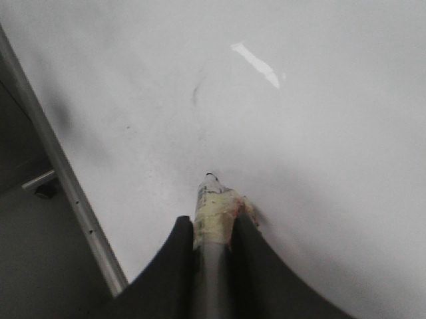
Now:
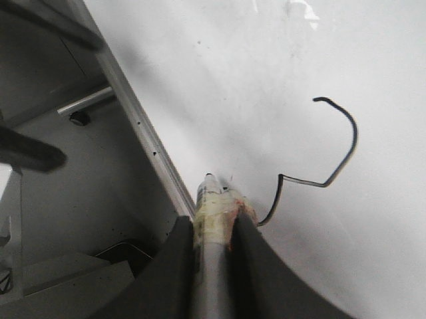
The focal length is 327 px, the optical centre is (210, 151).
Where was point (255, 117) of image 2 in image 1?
[175, 193]
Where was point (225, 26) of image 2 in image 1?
[148, 114]
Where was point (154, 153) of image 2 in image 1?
[91, 231]
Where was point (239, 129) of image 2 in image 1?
[162, 205]
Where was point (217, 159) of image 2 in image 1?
[145, 233]
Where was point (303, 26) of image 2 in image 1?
[206, 115]
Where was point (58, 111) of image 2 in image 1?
[23, 187]
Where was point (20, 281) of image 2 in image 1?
out of view
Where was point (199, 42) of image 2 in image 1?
[128, 127]
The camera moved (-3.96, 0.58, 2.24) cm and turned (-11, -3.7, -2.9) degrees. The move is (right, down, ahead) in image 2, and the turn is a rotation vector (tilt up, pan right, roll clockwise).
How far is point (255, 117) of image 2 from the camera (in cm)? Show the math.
Same point in image 1: (175, 193)
Lens distortion: small
Corrected for the turn = (175, 193) rotated by (11, 3.7, 2.9) degrees = (196, 129)
Disparity in x = 196 - 255 = -59 px
Pixels from centre = 196 - 210 = -14 px
Depth = (focal length * move right - pixels from centre * move ahead) / disparity = (327 * (-3.96) - (-14) * 2.24) / (-59) = (-1294.92 - (-31.36)) / (-59) = -1263.56 / (-59) = 21.4 cm
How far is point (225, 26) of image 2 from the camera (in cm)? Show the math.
Same point in image 1: (148, 114)
Lens distortion: small
Corrected for the turn = (148, 114) rotated by (11, 3.7, 2.9) degrees = (171, 46)
Disparity in x = 171 - 225 = -54 px
Pixels from centre = 171 - 210 = -39 px
Depth = (focal length * move right - pixels from centre * move ahead) / disparity = (327 * (-3.96) - (-39) * 2.24) / (-54) = (-1294.92 - (-87.36)) / (-54) = -1207.56 / (-54) = 22.4 cm
